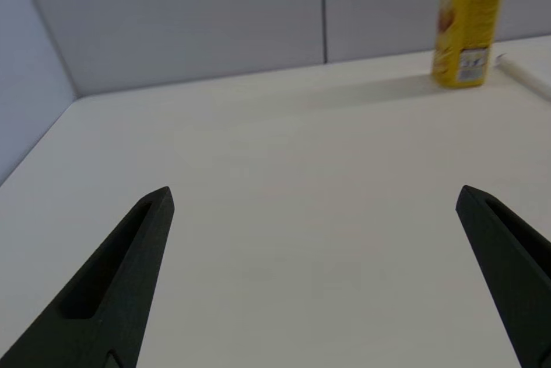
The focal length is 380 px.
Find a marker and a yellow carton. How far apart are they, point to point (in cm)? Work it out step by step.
Marker: at (544, 88), depth ≈ 44.9 cm
Yellow carton: at (466, 22), depth ≈ 43.7 cm
Offset in the image plane ≈ 12.4 cm
Depth offset = 44.9 - 43.7 = 1.2 cm
Straight-line distance = √(offset in the image plane² + depth offset²) = √(12.4² + 1.2²) = 12.5 cm
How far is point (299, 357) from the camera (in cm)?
22.3
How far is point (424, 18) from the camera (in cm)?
58.0
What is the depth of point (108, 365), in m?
0.072
